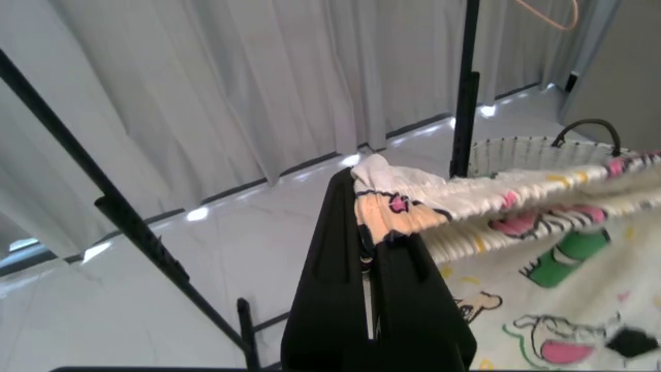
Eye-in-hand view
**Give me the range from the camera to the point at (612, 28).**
135 cm

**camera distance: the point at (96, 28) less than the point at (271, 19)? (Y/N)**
Y

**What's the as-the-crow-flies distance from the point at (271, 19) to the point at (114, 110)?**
67 cm

